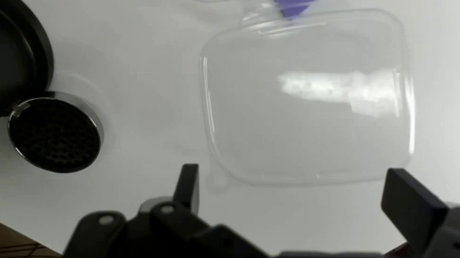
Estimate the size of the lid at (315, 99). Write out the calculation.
True size ≈ 23.2 cm
Edge pixels: (205, 112), (412, 89)
Apparent size = √((412 - 205)² + (112 - 89)²) = 208 px
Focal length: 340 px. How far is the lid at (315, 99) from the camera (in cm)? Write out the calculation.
Distance from the camera = focal length × true size / apparent size = 340 × 23.2 / 208 = 37.9 cm
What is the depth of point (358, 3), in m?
0.331
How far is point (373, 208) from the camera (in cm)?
47.4
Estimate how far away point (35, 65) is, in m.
0.342
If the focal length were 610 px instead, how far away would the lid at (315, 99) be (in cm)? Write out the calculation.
Distance from the camera = focal length × true size / apparent size = 610 × 23.2 / 208 = 68.0 cm
